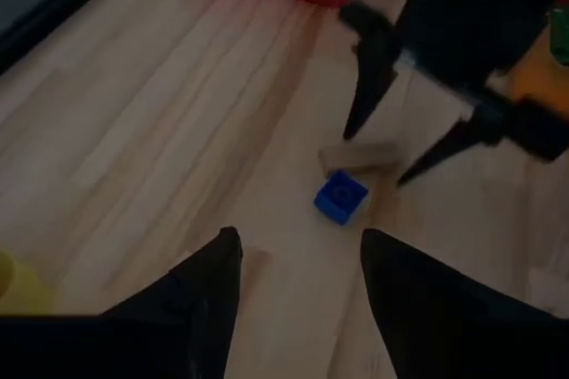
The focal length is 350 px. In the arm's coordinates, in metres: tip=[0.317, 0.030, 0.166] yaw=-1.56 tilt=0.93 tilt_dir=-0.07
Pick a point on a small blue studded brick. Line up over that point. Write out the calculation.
Small blue studded brick: pixel (342, 194)
Going straight down, the gripper lands at: (262, 342)
Error right in the image: about 0.062 m
Error up in the image: about 0.111 m
Image right, in the arm's axes = (cos(yaw), sin(yaw)) = (cos(-1.56), sin(-1.56)) = (0.011, -1.000)
Image up, in the arm's axes = (-sin(yaw), cos(yaw)) = (1.000, 0.011)
Move = error right * image right + error up * image up = 0.062 * (0.011, -1.000) + 0.111 * (1.000, 0.011) = (0.112, -0.061) m
Goal = tip + move = (0.317, 0.030) + (0.112, -0.061) = (0.429, -0.031) m
Distance to move = sqrt(0.112^2 + (-0.061)^2) = 0.128 m
Lined up before moving (within 0.02 m)? 0.128 >= 0.02, so no
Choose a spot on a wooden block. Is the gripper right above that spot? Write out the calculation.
Wooden block: pixel (356, 158)
Going straight down, the gripper lands at: (262, 342)
Error right in the image: about 0.085 m
Error up in the image: about 0.161 m
Image right, in the arm's axes = (cos(yaw), sin(yaw)) = (cos(-1.56), sin(-1.56)) = (0.011, -1.000)
Image up, in the arm's axes = (-sin(yaw), cos(yaw)) = (1.000, 0.011)
Move = error right * image right + error up * image up = 0.085 * (0.011, -1.000) + 0.161 * (1.000, 0.011) = (0.162, -0.083) m
Goal = tip + move = (0.317, 0.030) + (0.162, -0.083) = (0.479, -0.053) m
Distance to move = sqrt(0.162^2 + (-0.083)^2) = 0.182 m
Lined up (within 0.02 m)? 0.182 >= 0.02, so no
